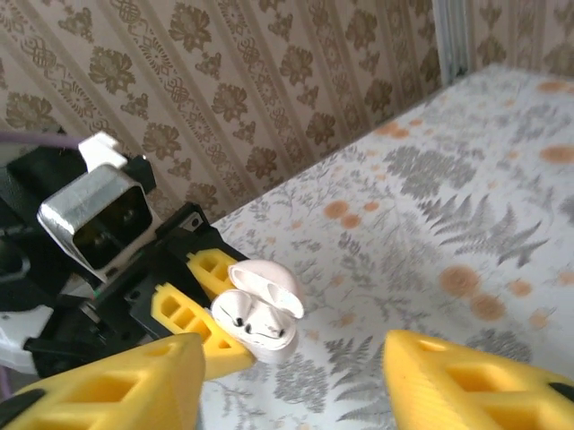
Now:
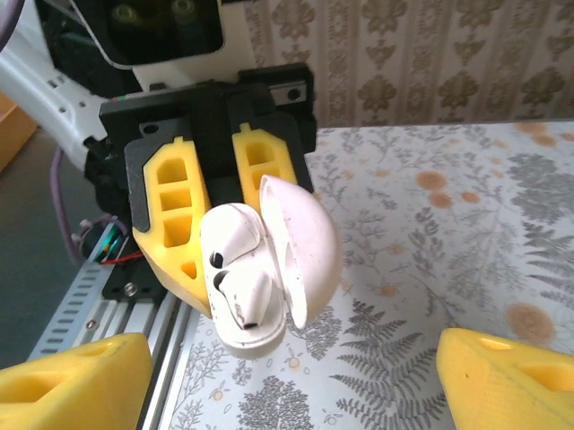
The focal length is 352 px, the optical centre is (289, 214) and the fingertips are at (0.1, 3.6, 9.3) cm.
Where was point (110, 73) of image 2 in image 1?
[28, 291]
